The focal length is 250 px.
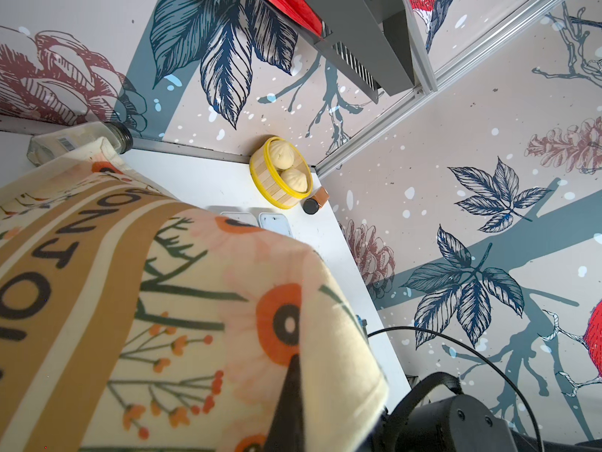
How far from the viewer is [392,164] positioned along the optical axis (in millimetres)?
803

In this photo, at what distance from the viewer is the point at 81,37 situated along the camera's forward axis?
29.8 centimetres

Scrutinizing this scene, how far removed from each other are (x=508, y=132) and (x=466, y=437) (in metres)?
0.700

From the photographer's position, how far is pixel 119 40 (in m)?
0.318

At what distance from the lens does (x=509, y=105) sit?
622mm

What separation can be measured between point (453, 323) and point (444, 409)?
2.150 ft

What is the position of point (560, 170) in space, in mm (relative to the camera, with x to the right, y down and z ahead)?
(605, -121, 576)

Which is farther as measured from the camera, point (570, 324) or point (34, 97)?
point (570, 324)

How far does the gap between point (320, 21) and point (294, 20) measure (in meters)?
0.024

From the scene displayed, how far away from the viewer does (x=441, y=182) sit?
28.55 inches

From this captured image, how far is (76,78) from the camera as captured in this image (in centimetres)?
33.2

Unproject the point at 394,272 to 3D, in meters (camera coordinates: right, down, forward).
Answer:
(0.311, 0.144, 0.835)

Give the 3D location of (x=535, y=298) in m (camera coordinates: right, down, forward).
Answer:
(0.589, 0.169, 0.627)

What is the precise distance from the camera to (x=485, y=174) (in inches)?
26.04

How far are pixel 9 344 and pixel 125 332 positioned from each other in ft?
0.114

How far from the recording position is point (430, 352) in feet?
2.617

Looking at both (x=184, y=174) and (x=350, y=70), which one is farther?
(x=184, y=174)

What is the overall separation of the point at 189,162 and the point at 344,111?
43.4cm

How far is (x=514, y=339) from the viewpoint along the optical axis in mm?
663

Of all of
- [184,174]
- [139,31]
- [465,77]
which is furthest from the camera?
[465,77]

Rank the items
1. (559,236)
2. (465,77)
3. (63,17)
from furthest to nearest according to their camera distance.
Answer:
1. (465,77)
2. (559,236)
3. (63,17)

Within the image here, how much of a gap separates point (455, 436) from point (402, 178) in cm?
70.0
